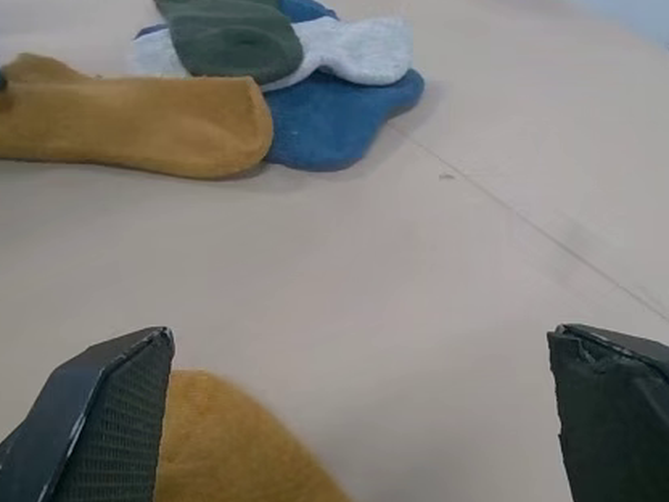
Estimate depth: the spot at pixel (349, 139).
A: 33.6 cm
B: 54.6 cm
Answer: A
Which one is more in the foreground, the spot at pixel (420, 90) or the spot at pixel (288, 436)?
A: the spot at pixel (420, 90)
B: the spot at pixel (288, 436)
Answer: B
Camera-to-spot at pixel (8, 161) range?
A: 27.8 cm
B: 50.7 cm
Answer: A
